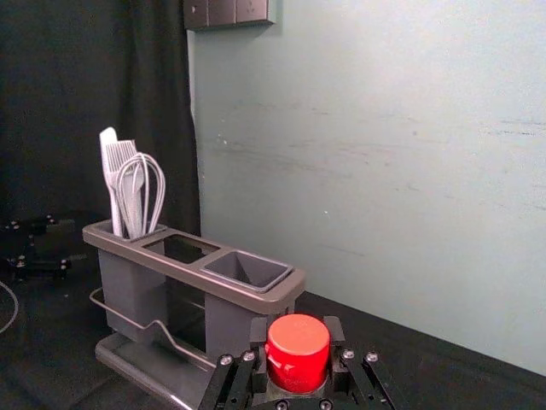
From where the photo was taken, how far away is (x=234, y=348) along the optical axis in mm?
278

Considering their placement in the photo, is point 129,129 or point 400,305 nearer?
point 400,305

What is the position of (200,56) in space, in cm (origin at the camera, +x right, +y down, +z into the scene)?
(-19.8, -41.1, 92.3)

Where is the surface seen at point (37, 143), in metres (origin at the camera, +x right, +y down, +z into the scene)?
(-0.554, -0.148, 0.786)

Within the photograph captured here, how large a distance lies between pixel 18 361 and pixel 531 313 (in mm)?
831

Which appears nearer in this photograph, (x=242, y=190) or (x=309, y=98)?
(x=309, y=98)

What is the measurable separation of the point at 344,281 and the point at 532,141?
0.485 meters

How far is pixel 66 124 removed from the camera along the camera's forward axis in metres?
0.817

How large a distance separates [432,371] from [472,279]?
368 mm

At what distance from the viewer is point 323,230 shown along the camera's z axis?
84.0 cm

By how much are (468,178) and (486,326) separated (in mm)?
312

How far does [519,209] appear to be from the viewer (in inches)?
24.12

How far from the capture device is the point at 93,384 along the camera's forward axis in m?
0.354

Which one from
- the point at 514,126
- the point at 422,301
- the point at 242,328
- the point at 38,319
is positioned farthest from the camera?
the point at 422,301

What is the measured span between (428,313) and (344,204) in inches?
12.05

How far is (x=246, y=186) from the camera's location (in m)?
0.938

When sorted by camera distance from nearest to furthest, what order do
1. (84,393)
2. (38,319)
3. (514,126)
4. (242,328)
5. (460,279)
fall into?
1. (242,328)
2. (84,393)
3. (38,319)
4. (514,126)
5. (460,279)

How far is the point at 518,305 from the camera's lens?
25.57 inches

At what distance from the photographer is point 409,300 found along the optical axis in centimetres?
76.4

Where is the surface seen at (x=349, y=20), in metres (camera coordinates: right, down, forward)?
(0.159, -0.384, 0.693)

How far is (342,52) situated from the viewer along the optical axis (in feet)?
2.349

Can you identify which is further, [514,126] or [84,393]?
[514,126]

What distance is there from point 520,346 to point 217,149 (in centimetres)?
84.3
